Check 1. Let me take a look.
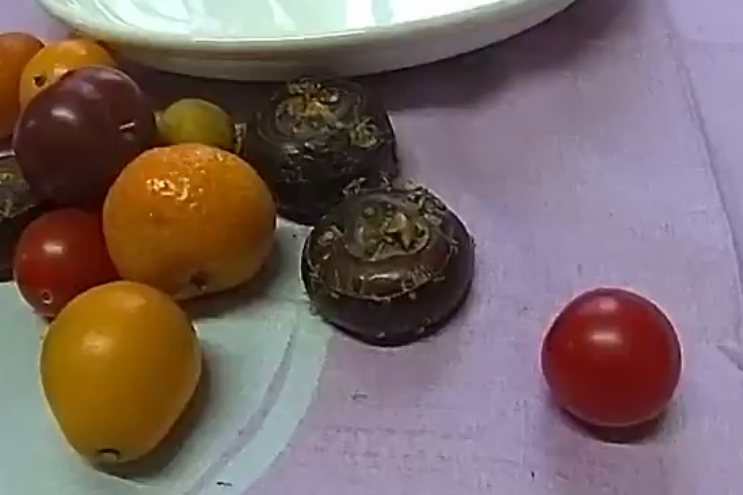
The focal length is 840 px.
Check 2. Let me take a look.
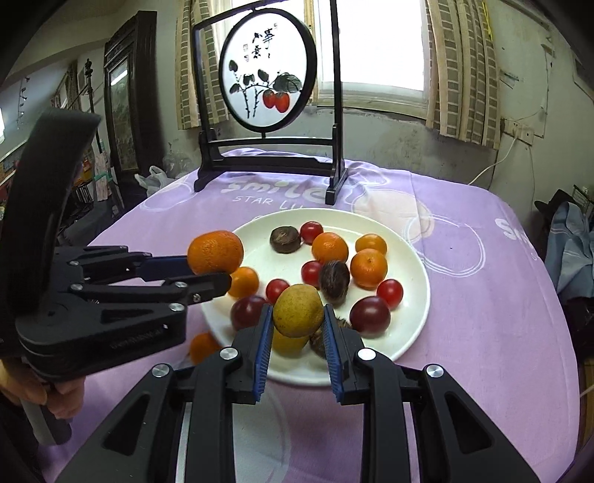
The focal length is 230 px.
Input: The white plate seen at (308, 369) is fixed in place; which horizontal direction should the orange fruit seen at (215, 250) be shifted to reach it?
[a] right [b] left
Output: [a]
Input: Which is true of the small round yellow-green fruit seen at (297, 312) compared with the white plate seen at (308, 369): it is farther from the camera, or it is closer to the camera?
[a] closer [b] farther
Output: [a]
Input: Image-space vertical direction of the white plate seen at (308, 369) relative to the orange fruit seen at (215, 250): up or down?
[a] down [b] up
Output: [a]
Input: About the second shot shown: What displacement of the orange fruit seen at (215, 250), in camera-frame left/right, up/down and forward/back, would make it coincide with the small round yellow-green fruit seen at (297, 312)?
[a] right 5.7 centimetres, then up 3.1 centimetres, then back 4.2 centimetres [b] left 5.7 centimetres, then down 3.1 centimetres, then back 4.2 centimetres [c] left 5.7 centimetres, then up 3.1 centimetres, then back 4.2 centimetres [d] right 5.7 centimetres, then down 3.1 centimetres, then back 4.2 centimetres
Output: [d]
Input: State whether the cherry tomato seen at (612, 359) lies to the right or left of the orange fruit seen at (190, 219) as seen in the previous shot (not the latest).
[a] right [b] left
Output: [a]
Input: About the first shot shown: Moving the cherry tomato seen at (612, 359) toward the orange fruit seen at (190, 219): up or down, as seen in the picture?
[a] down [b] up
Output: [b]
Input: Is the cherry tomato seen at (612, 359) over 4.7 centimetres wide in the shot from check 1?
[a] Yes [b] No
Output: [b]
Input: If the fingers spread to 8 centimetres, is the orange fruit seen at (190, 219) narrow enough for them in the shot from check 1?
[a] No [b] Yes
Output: [b]
